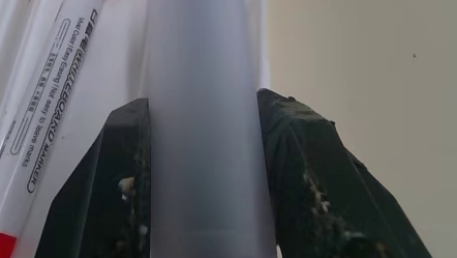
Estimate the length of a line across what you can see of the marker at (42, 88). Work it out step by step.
True span ≈ 1.3 cm
Endpoints: (29, 83), (67, 98)
Span in pixels = √((67 − 29)² + (98 − 83)²) = 41 px
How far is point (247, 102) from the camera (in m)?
0.09
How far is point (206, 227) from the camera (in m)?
0.08
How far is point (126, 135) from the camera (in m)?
0.08
